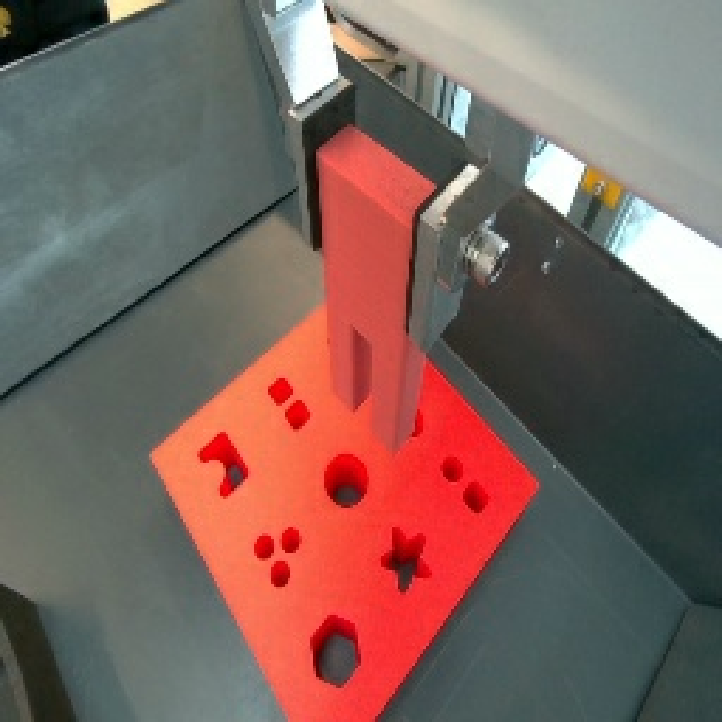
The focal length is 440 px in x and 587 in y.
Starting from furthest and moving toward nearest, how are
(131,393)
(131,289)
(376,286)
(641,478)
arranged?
(131,289), (131,393), (641,478), (376,286)

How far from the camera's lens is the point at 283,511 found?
343 mm

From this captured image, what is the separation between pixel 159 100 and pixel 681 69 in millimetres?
563

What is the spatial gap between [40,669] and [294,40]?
365mm

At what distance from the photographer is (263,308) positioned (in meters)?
0.498

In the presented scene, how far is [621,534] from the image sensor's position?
0.389m

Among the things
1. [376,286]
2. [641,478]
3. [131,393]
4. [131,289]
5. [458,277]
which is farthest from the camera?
[131,289]

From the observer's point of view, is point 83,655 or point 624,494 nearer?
point 83,655

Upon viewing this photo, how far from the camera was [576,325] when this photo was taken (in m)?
0.371

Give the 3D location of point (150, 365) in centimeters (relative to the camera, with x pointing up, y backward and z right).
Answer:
(-0.3, -46.1, -21.2)

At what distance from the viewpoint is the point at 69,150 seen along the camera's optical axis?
46.8cm

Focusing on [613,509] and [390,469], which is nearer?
[390,469]

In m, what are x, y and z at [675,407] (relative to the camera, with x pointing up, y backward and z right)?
(-0.027, -0.330, 0.244)

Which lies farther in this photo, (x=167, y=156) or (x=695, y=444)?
(x=167, y=156)

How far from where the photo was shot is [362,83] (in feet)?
1.553

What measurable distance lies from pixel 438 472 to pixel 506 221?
0.178 metres

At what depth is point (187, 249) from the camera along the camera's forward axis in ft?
1.714

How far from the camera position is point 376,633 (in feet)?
1.002

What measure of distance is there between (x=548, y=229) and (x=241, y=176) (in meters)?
0.371

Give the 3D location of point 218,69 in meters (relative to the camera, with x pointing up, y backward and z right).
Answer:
(0.271, -0.541, -0.166)

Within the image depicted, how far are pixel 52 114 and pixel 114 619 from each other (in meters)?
0.390

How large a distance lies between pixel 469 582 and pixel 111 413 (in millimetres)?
355

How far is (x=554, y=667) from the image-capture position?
0.341 meters
